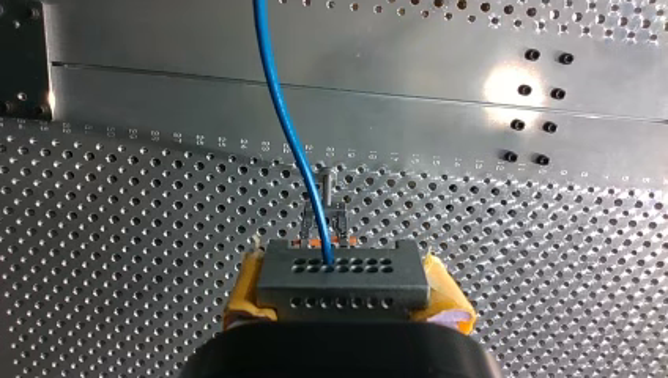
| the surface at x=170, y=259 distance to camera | 46.9 centimeters |
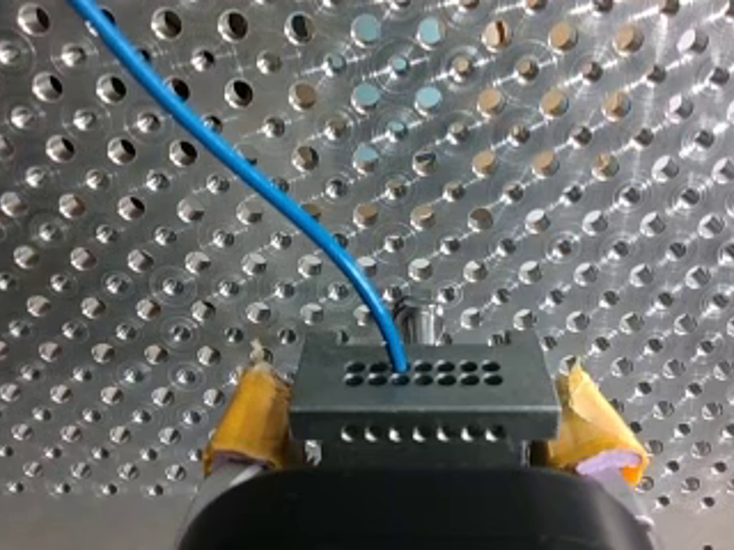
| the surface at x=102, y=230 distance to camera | 25.1 centimeters |
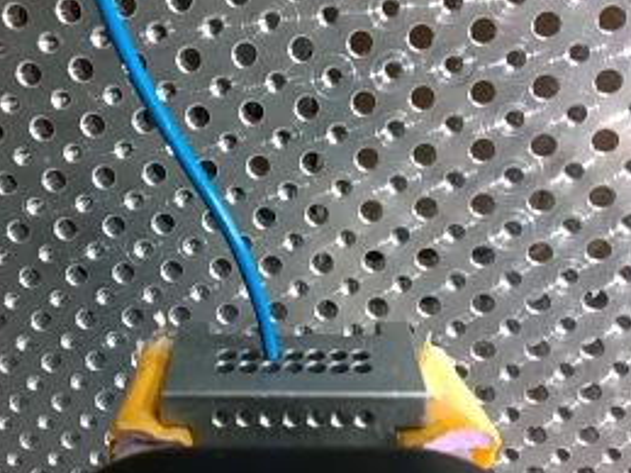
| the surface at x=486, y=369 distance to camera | 29.2 centimeters |
